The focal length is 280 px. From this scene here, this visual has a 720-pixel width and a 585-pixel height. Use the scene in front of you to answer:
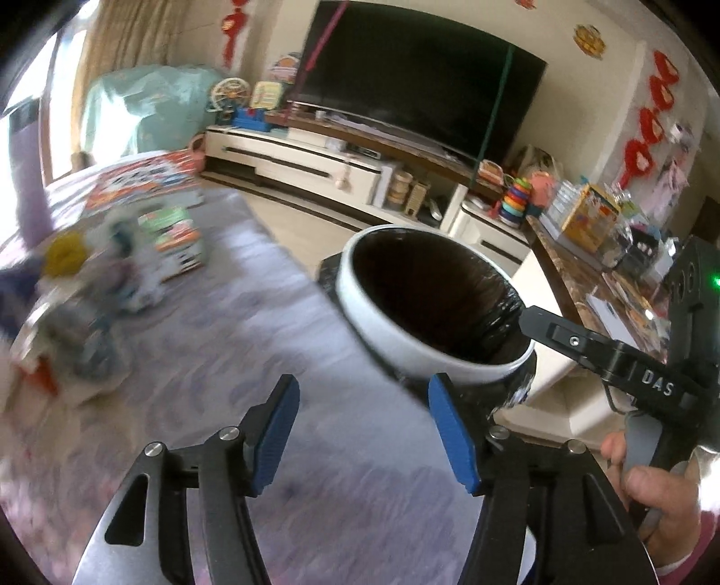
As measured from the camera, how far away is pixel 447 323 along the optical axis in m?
0.334

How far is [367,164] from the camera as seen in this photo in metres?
1.107

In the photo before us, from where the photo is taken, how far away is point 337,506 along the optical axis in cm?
10.6

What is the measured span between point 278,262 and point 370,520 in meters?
0.181

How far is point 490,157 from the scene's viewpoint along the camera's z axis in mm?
1050

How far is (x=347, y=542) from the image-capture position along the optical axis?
9.4cm

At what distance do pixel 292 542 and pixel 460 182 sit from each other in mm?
1256

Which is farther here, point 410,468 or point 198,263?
point 198,263

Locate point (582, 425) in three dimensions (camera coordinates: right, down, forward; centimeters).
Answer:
(69.1, 36.3, 62.0)

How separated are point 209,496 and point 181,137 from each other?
166.6 centimetres

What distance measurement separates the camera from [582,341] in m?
0.138

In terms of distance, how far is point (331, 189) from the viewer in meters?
1.212

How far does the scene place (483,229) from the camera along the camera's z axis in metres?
1.119

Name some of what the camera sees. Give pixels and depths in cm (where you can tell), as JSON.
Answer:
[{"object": "marble counter", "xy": [608, 293]}, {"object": "pale patterned cloth", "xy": [225, 338], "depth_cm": 14.8}, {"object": "black liner", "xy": [443, 300], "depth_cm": 32.6}, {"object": "picture book", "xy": [144, 180], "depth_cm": 21.0}]

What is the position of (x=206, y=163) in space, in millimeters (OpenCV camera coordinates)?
(-921, -857, 1271)

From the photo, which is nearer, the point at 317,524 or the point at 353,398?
the point at 317,524

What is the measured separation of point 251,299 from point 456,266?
0.764 ft

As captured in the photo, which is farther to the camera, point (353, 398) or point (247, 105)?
point (247, 105)
